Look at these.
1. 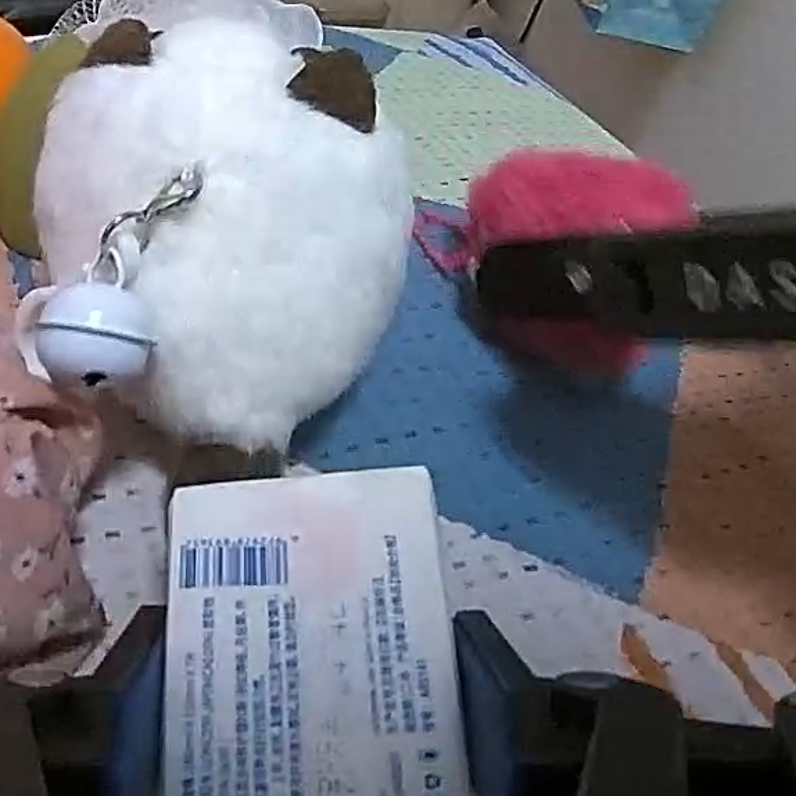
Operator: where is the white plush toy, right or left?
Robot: Left
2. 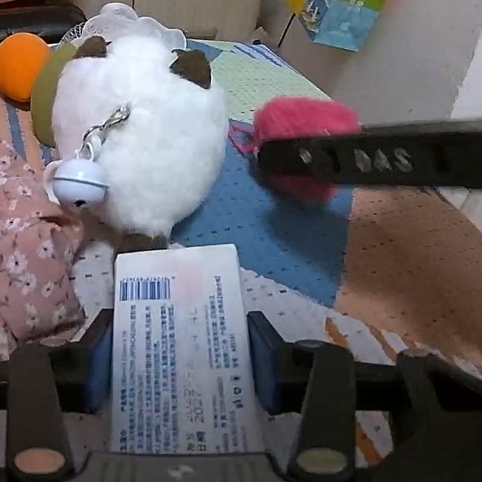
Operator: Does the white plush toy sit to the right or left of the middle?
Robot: Left
